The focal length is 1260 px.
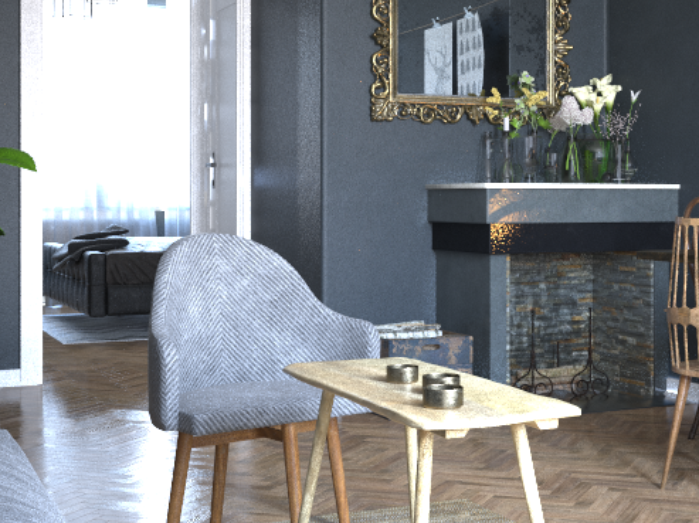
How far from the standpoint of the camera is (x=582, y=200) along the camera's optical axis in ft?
17.8

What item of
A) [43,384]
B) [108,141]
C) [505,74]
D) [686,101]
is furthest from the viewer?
[108,141]

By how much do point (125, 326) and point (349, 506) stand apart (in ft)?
18.2

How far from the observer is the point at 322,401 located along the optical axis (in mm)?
2664

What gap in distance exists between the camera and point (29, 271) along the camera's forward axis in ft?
20.7

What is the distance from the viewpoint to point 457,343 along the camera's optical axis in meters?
5.26

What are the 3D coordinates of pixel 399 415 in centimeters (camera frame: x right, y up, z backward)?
(8, -26, -213)

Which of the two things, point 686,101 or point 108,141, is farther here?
point 108,141

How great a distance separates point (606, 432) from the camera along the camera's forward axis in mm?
4812

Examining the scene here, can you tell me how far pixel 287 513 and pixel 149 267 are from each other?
4899 millimetres

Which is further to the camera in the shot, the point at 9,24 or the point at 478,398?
the point at 9,24

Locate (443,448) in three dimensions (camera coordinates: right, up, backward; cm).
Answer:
(34, -68, -458)

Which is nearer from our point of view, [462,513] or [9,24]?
[462,513]

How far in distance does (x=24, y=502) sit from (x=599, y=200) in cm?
368

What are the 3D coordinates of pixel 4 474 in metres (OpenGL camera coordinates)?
(-0.64, -0.40, -2.48)

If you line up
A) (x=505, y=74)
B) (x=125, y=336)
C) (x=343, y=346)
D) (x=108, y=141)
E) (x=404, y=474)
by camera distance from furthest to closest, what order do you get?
(x=108, y=141)
(x=125, y=336)
(x=505, y=74)
(x=404, y=474)
(x=343, y=346)

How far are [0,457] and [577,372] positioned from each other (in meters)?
3.56

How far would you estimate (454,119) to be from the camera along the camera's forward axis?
5825 mm

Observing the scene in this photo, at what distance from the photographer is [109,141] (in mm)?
10961

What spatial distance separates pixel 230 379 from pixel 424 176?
2541 millimetres

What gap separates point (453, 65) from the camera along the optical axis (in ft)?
19.1

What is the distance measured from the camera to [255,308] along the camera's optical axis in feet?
11.5

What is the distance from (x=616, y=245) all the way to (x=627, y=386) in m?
0.74
